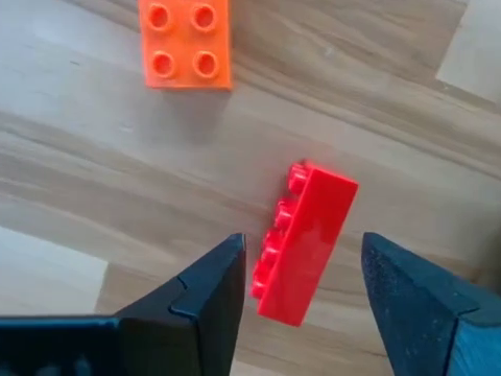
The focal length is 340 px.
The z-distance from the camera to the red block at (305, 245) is 0.133 m.
